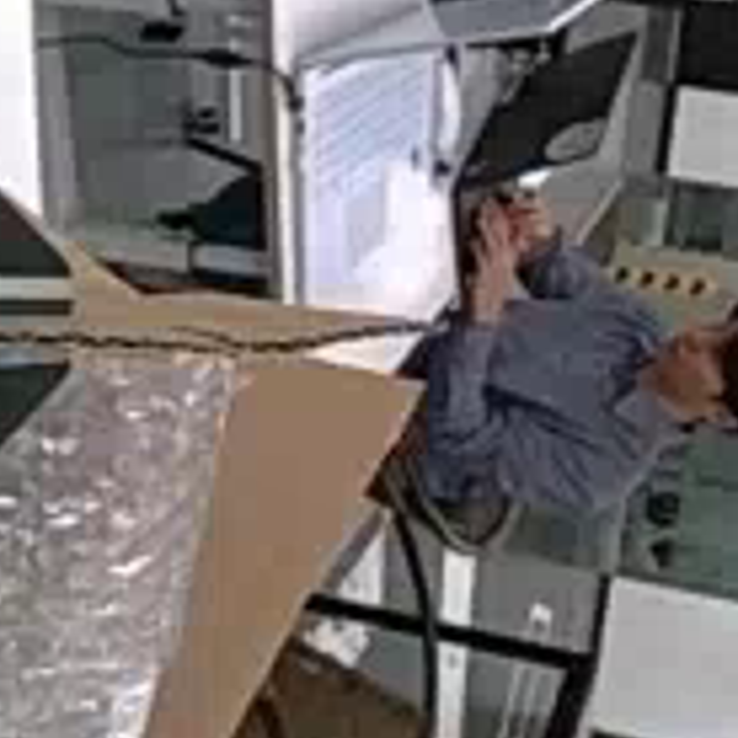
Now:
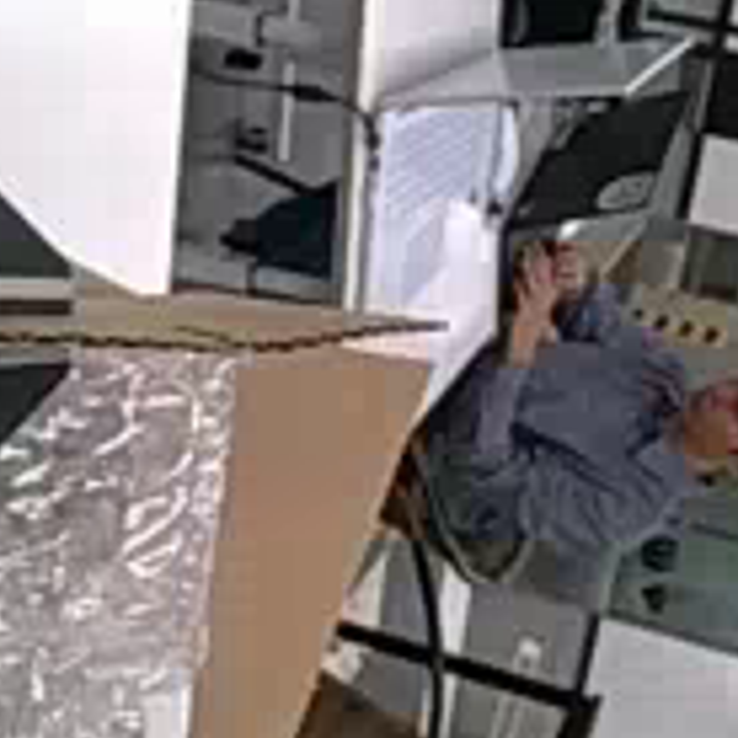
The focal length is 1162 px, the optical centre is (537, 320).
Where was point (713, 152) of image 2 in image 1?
[687, 104]
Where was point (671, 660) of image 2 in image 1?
[684, 613]
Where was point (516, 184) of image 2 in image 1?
[462, 141]
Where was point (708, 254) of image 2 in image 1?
[690, 207]
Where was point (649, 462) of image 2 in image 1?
[628, 415]
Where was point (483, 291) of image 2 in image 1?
[439, 254]
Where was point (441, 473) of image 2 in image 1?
[416, 442]
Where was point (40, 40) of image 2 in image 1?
out of view
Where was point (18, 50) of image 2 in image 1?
out of view
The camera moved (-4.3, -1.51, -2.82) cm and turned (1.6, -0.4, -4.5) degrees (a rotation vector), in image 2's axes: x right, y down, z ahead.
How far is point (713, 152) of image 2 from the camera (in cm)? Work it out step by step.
In image 1: (687, 104)
Lens distortion: small
Without the rotation = (687, 104) rotated by (-1.6, 0.4, 4.5) degrees = (710, 150)
Parallax in x = 710 - 713 = -3 px, too small to triangulate
Depth ≈ 973.8 cm
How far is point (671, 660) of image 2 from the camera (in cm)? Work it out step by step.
In image 1: (684, 613)
Lens distortion: small
Without the rotation = (684, 613) rotated by (-1.6, 0.4, 4.5) degrees = (668, 659)
Parallax in x = 668 - 671 = -3 px, too small to triangulate
Depth ≈ 1032.2 cm
